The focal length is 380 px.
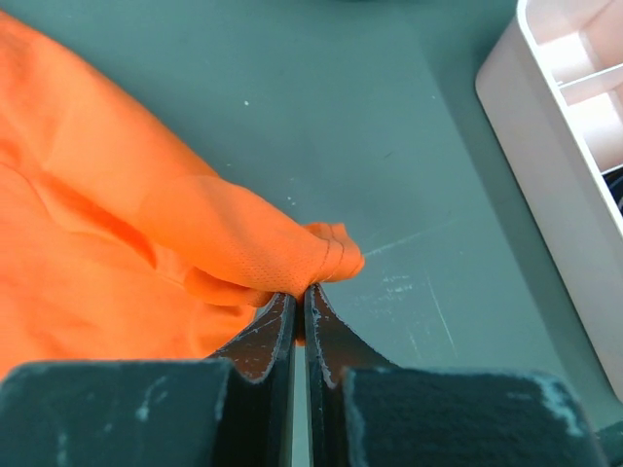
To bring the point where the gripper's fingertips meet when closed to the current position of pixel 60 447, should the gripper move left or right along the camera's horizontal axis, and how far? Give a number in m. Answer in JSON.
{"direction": "left", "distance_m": 0.016}

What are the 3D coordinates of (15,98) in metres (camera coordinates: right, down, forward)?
(-0.212, -0.099, 0.270)

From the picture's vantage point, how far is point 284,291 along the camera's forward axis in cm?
14.1

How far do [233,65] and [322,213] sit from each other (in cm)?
14.0

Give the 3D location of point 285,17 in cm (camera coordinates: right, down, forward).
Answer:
(-2.1, -18.0, 31.0)

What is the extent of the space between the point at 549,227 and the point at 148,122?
0.291 meters

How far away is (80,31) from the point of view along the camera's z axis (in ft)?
1.002

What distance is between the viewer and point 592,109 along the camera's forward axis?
0.300 meters

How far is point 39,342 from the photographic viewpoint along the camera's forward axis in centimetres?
27.2

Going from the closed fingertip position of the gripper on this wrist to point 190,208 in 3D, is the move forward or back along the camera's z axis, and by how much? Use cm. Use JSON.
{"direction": "forward", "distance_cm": 4.2}

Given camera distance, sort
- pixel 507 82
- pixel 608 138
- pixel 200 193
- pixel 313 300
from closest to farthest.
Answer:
1. pixel 313 300
2. pixel 200 193
3. pixel 507 82
4. pixel 608 138

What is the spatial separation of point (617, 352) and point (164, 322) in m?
0.315

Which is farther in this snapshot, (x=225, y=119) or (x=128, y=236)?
(x=225, y=119)

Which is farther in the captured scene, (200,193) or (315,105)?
(315,105)

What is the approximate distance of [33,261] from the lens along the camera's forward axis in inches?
11.07

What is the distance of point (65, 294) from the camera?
27.8 cm

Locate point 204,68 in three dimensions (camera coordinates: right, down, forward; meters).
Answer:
(-0.085, -0.135, 0.303)

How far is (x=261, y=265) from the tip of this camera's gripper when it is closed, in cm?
1.8

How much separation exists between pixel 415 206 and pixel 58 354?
0.927 ft

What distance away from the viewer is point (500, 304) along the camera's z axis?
28.5cm

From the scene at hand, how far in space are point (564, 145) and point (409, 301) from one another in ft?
0.465

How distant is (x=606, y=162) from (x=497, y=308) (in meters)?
0.145

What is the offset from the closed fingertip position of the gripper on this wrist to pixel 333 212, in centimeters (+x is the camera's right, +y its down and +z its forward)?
(2.0, -3.9, 14.2)

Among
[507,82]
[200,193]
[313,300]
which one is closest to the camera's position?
[313,300]

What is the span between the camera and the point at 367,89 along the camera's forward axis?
0.304 metres

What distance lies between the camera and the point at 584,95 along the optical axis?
28.6 centimetres
